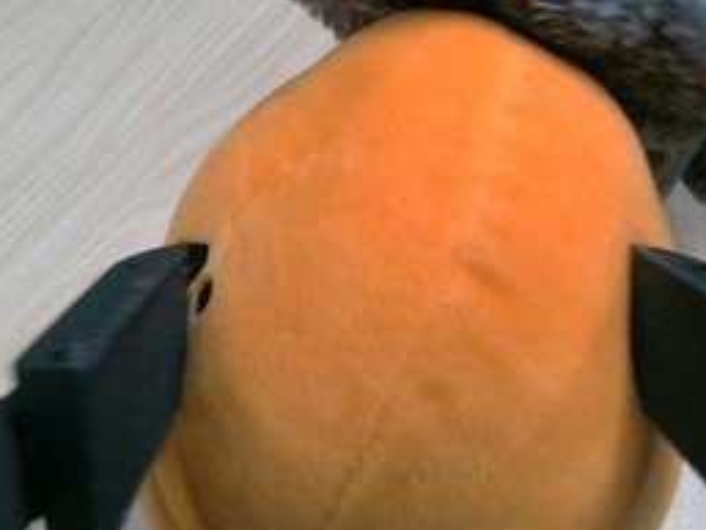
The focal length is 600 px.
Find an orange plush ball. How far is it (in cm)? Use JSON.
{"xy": [413, 432], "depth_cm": 7.3}
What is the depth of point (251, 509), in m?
0.077
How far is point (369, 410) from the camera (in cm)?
7.4
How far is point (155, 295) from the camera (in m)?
0.076
